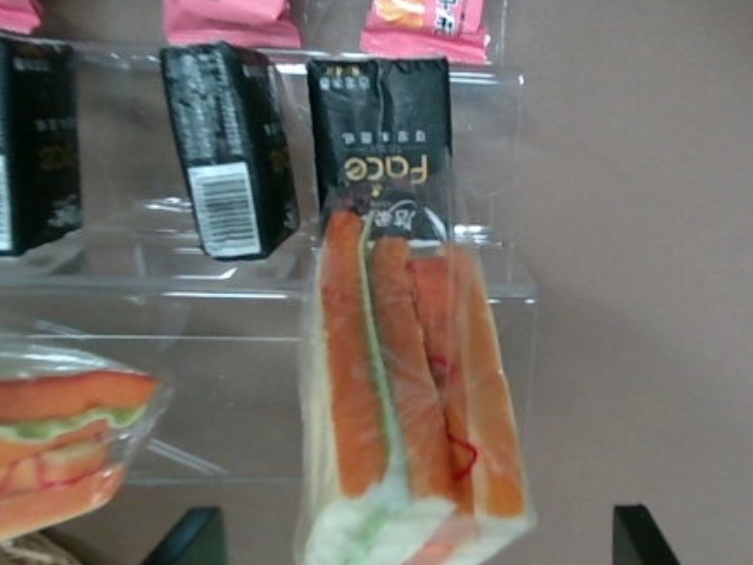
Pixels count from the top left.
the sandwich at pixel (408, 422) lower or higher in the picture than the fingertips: higher
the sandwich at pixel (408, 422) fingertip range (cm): 2.2
